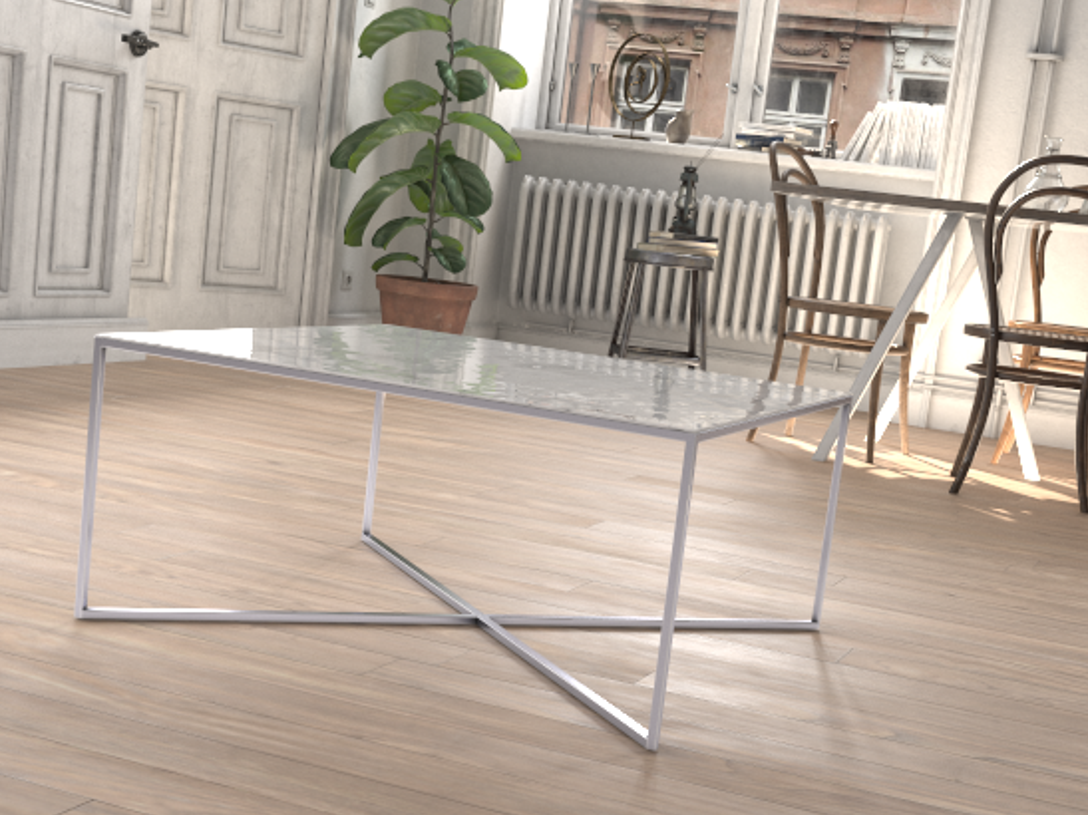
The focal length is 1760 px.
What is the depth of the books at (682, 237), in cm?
658.3
